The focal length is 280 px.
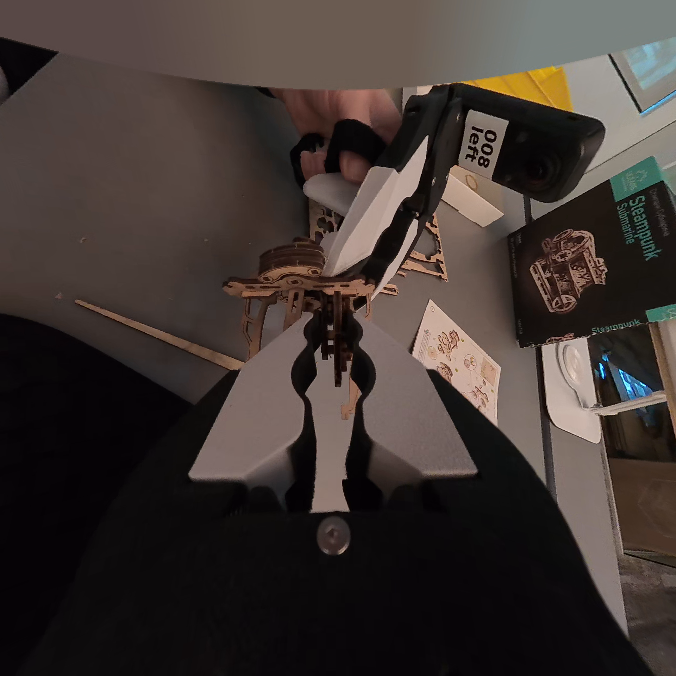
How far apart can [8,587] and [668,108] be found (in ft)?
12.93

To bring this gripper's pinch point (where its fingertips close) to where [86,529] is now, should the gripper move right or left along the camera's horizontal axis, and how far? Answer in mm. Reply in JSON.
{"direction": "left", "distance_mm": 111}

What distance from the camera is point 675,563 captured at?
1720 mm

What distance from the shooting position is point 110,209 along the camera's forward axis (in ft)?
0.59

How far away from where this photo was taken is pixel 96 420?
13.8cm

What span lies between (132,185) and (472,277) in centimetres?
37.4

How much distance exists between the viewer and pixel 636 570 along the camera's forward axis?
1.93 m

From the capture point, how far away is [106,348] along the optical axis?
0.16m

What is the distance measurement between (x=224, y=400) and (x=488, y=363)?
35.0 centimetres

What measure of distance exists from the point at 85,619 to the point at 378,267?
0.18 meters

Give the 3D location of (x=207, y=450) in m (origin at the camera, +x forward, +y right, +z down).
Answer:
(0.069, -0.032, 0.027)

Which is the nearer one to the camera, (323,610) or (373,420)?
(323,610)

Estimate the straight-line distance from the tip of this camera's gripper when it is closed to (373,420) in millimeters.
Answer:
85

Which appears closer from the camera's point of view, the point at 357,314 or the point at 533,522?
the point at 533,522

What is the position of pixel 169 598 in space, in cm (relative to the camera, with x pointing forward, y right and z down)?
(4.3, -2.6, 4.0)

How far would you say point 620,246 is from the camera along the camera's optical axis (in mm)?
329

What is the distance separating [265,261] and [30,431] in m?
0.13

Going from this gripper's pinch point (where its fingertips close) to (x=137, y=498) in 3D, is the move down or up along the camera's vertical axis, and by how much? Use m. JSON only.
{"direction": "down", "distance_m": 0.047}

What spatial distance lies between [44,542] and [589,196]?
23.17 inches

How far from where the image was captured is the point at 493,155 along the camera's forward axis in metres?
0.19

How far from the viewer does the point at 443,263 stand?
0.34 meters

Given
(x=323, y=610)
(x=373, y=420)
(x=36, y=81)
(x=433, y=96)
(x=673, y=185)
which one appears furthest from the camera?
(x=673, y=185)

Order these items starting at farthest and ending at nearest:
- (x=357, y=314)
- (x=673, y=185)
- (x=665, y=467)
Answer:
(x=673, y=185), (x=665, y=467), (x=357, y=314)

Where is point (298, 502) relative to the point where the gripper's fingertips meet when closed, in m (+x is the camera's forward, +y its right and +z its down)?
(0.040, -0.025, 0.125)

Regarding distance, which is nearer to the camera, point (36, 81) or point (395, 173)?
point (395, 173)

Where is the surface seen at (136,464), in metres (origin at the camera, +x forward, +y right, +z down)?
(0.142, -0.101, 0.063)

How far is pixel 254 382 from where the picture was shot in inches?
3.54
